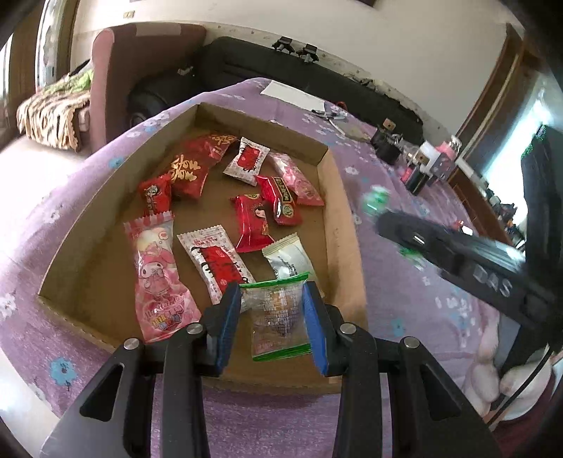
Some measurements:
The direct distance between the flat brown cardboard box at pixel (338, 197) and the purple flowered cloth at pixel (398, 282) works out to 0.124 m.
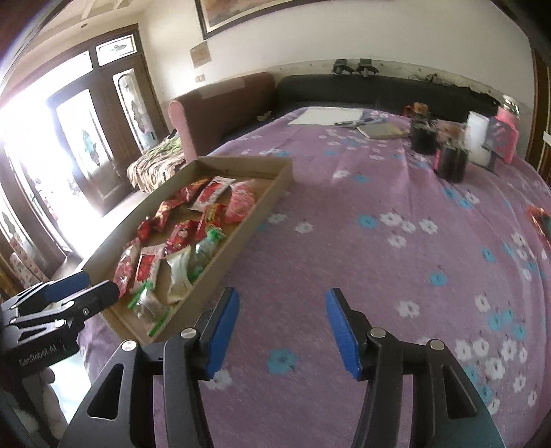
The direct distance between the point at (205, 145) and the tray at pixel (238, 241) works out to 1.339 m.
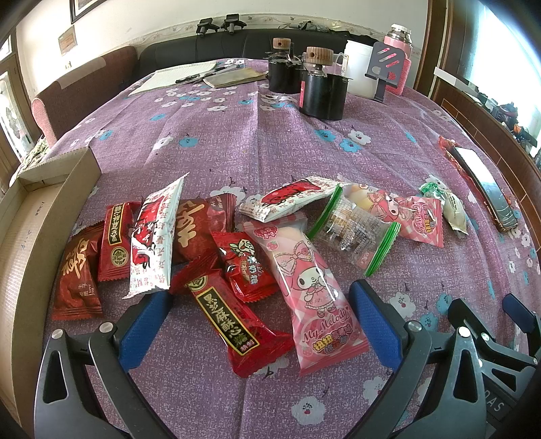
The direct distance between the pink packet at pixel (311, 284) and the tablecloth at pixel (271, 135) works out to 0.156 m.
